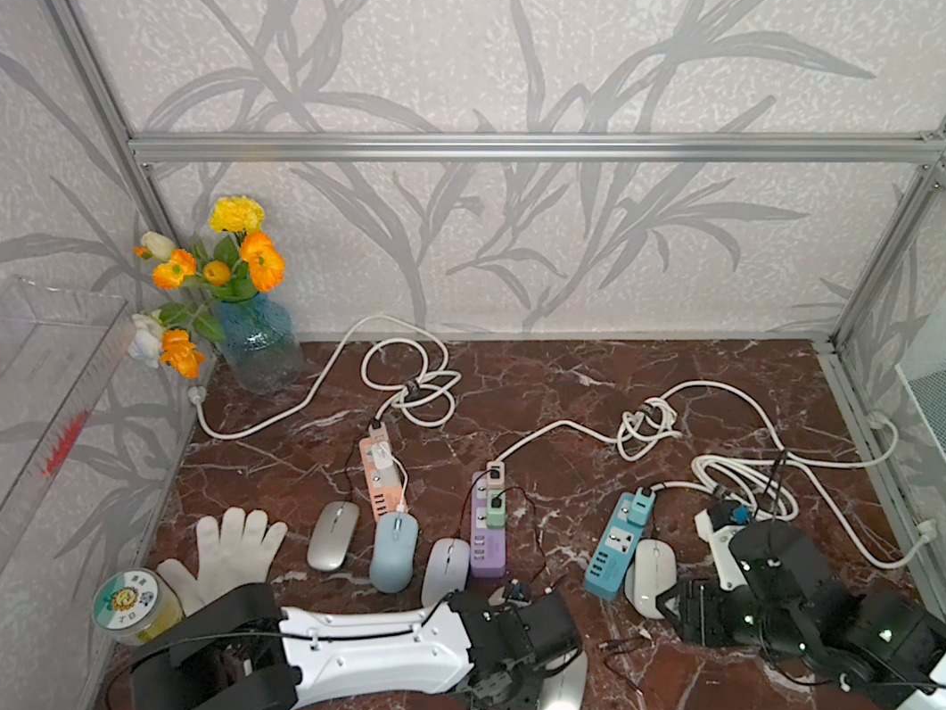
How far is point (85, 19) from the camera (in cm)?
83.4
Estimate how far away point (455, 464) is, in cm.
105.9
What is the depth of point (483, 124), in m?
0.96
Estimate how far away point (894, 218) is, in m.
1.07
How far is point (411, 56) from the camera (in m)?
0.88
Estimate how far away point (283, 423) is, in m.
1.12
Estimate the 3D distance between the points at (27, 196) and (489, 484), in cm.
68.8
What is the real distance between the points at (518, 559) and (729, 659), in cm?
31.0
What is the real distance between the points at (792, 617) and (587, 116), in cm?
72.4
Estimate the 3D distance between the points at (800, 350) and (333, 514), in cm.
87.8
